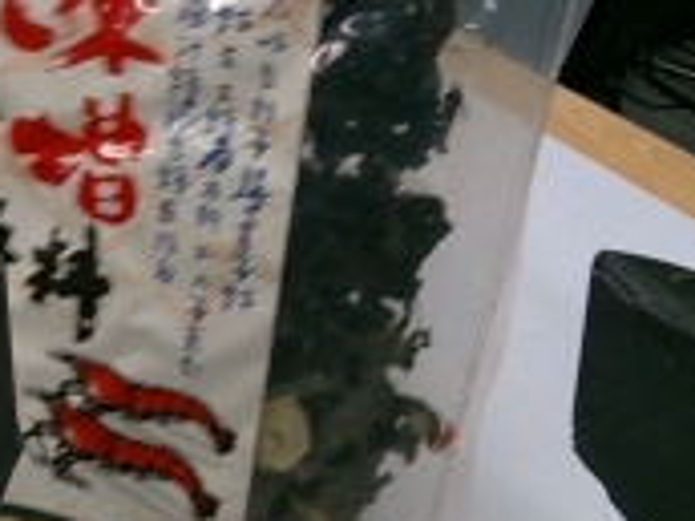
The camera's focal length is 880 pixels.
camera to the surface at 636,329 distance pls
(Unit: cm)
9.3 centimeters
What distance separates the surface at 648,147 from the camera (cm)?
45.8 centimeters
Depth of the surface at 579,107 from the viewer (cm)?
48.4 centimeters
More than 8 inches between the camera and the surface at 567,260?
yes
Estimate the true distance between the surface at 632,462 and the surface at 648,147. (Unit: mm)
390 millimeters
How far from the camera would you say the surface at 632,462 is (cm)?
9.4 centimeters
